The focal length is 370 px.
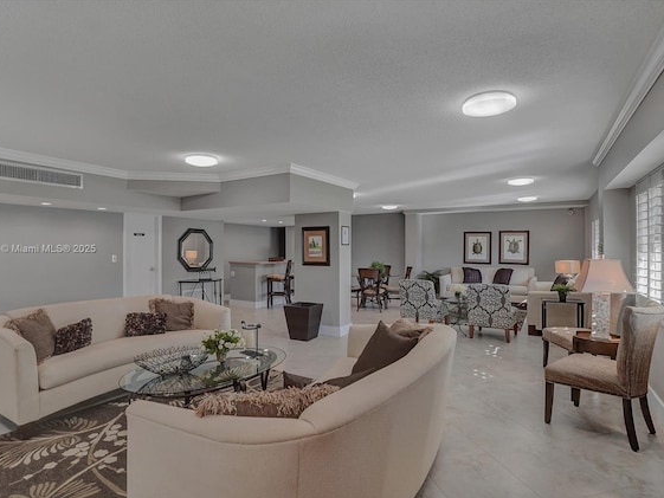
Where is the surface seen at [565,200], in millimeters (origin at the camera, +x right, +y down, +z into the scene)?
(5149, -1075, 8213)

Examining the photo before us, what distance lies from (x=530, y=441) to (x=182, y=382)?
2.59 m

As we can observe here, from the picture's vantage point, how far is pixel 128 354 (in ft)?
11.5

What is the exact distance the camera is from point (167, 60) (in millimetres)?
2103

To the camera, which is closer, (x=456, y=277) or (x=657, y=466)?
(x=657, y=466)

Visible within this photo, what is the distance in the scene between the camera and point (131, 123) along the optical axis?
312 centimetres

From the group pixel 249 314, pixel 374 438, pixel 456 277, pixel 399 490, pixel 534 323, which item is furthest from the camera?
pixel 456 277

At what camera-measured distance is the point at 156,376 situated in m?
2.85

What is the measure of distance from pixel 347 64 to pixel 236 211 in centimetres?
416

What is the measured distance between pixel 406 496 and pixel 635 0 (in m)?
2.48

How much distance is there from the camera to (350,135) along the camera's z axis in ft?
11.5

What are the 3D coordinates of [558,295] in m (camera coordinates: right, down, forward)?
(3.45, 0.71, 5.68)

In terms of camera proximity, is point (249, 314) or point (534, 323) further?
point (249, 314)

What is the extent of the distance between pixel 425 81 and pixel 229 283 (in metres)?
8.21

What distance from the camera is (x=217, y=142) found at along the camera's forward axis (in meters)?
3.70

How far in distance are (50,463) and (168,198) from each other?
425 cm

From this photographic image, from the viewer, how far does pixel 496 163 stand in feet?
15.4

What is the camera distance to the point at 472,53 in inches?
81.1

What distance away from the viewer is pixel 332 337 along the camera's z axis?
588 centimetres

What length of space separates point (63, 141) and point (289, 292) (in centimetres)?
559

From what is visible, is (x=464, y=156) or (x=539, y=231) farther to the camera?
(x=539, y=231)

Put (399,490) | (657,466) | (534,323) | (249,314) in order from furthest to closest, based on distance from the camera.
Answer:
(249,314) > (534,323) > (657,466) > (399,490)

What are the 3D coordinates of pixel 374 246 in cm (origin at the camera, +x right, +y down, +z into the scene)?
(126, -7, 1094)
